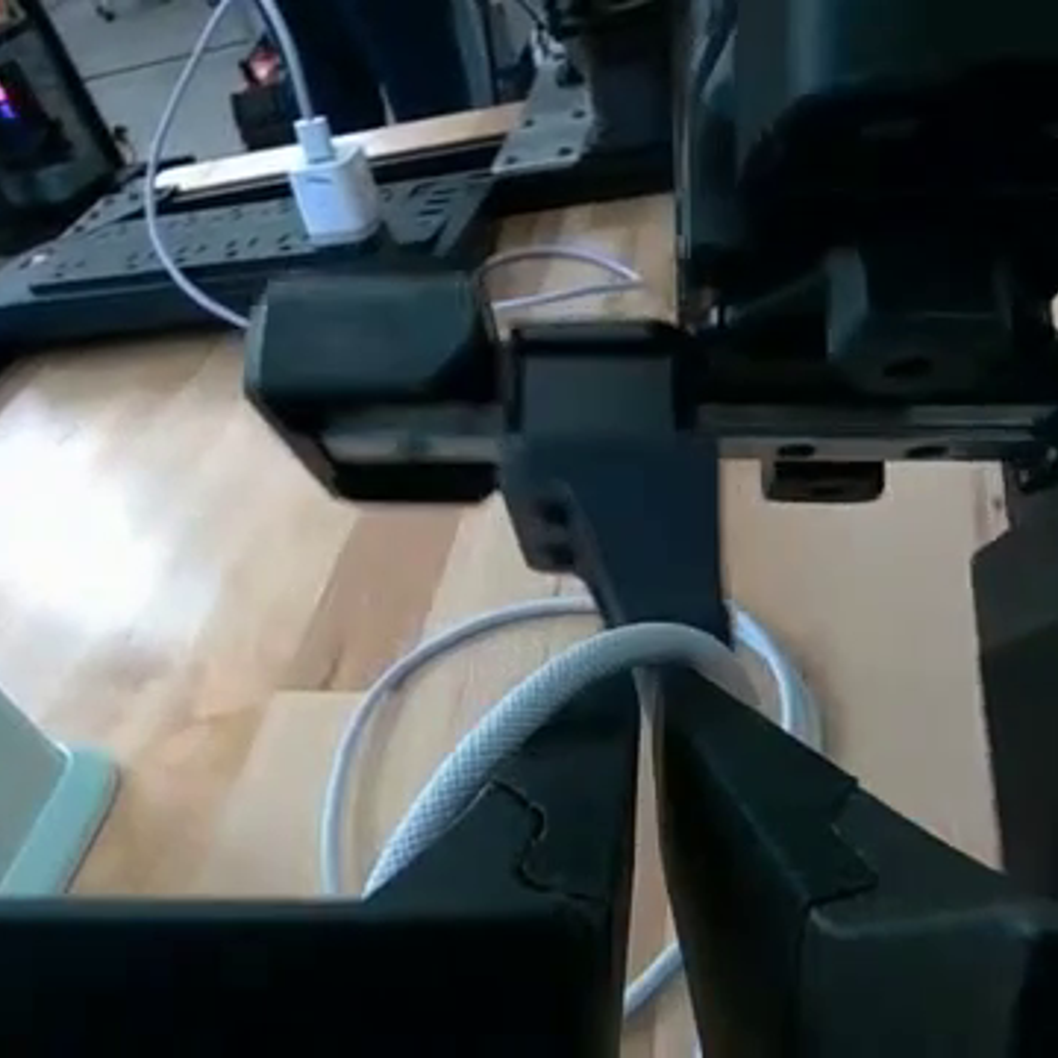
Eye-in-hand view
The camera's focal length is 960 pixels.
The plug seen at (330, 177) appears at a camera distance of 43.9 cm.
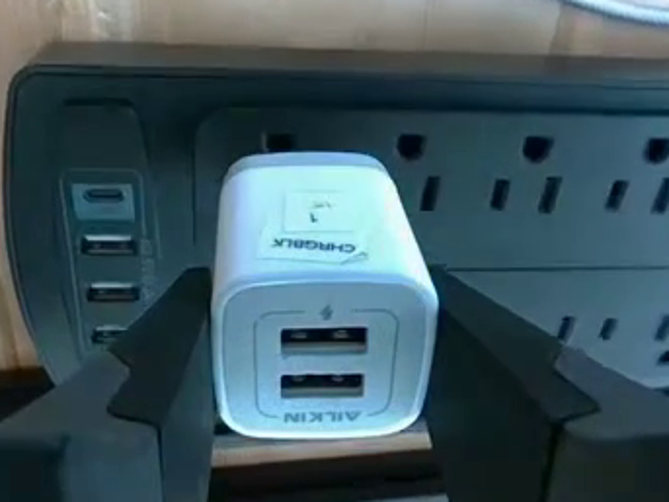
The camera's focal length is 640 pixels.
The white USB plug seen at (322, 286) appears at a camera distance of 8.3 cm.
